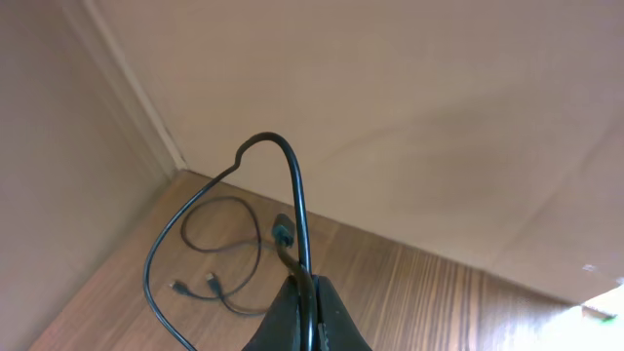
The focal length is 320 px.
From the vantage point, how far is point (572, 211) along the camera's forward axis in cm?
37.1

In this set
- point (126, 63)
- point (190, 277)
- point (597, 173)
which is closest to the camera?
point (597, 173)

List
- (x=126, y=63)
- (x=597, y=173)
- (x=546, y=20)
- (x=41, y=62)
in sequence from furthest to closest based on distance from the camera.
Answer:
1. (x=126, y=63)
2. (x=41, y=62)
3. (x=597, y=173)
4. (x=546, y=20)

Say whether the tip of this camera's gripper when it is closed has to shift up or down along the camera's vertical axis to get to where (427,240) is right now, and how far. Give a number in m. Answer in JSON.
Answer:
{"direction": "down", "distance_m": 0.078}

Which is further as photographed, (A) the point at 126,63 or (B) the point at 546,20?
(A) the point at 126,63

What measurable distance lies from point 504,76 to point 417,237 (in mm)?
326

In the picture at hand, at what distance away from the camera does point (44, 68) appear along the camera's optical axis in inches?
17.01

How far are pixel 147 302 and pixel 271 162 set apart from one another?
0.325 meters

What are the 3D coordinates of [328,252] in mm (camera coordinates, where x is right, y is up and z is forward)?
(35, -142, 581)

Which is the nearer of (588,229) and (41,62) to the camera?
(588,229)

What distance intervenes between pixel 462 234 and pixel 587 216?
15.6cm

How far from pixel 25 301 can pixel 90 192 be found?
0.193 meters

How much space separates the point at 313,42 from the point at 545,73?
8.77 inches

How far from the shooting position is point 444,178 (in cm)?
41.9

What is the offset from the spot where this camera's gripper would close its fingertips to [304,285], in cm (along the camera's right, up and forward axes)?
(-0.1, 0.6, -1.3)

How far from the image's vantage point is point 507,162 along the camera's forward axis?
14.09 inches

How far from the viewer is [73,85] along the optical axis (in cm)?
47.2

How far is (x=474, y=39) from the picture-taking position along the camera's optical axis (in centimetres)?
27.9

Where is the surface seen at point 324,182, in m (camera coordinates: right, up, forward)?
(0.026, -0.014, 0.543)

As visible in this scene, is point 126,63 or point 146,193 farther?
point 146,193

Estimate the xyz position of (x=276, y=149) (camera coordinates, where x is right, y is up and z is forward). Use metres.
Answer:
(-0.054, 0.042, 0.526)

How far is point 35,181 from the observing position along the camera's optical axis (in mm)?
464

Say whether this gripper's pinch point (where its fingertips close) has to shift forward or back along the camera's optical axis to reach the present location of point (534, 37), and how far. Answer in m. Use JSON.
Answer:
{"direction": "forward", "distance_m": 0.163}

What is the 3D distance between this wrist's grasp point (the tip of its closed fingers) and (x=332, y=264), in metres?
0.490

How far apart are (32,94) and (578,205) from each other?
0.708 m

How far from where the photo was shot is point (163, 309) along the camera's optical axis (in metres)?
0.536

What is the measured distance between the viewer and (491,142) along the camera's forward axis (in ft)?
1.141
